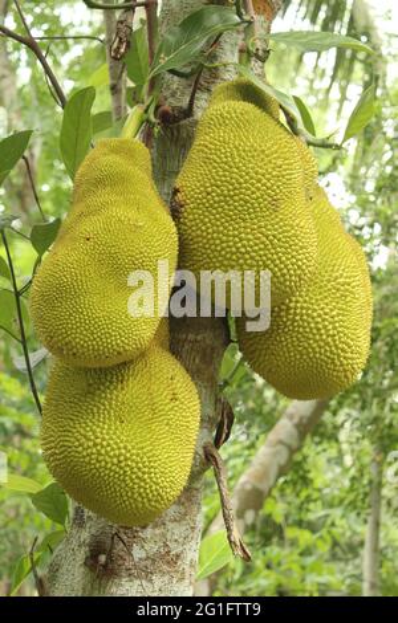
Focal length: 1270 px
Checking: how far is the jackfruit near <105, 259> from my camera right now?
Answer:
2.30 m.
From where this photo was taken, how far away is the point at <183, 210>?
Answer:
2.45 m from the camera.
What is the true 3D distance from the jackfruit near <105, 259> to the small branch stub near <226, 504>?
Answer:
Around 0.52 m.
